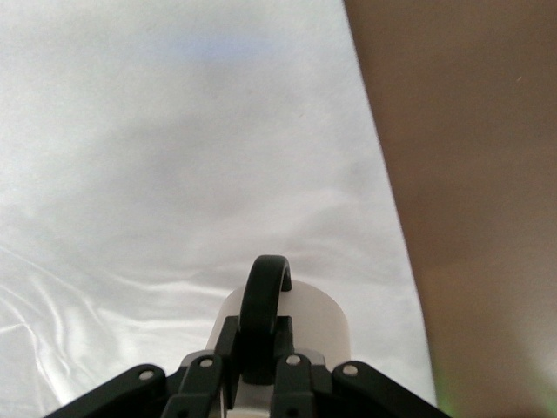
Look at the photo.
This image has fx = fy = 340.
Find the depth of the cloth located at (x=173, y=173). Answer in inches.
~9.3 in
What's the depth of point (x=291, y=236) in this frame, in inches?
~10.3 in
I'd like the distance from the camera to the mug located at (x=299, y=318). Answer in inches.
~6.9 in
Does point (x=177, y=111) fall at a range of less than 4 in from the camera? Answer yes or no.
No
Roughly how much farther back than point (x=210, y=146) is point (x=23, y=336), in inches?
~7.5 in
